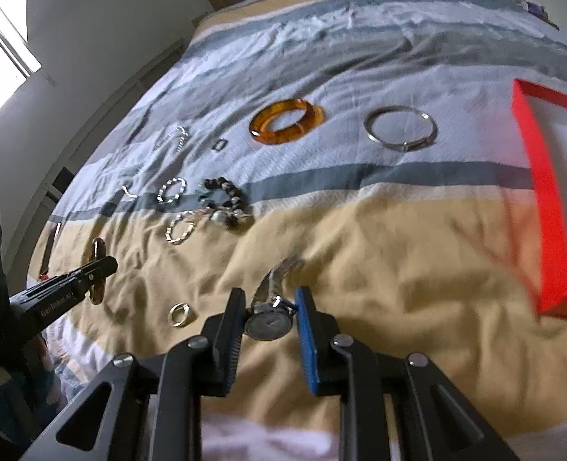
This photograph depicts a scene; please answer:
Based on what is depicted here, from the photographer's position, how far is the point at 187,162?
302 millimetres

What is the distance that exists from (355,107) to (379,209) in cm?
13.6

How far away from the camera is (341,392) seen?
64 millimetres

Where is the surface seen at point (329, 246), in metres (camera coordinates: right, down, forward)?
(0.029, 0.010, 0.158)

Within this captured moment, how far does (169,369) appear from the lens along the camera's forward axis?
2.34 inches

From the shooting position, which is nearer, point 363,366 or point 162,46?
point 363,366

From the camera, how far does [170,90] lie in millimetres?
614

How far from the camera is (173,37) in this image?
1438 mm

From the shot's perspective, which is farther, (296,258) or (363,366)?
(296,258)

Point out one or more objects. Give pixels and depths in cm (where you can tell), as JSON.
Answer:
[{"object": "silver watch", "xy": [270, 323], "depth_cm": 11.1}, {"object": "red box", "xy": [543, 199]}, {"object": "thin silver bangle", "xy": [400, 128]}]

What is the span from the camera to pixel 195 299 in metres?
0.18

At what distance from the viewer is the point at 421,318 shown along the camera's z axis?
11.4cm

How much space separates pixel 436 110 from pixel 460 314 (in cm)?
19.2

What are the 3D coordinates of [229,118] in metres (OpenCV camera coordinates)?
(-0.074, -0.155, 0.316)

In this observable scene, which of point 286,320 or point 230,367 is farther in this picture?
point 286,320

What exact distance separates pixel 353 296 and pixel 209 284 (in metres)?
0.11

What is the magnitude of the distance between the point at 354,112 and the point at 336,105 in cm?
2.8

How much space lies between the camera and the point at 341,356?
72 mm
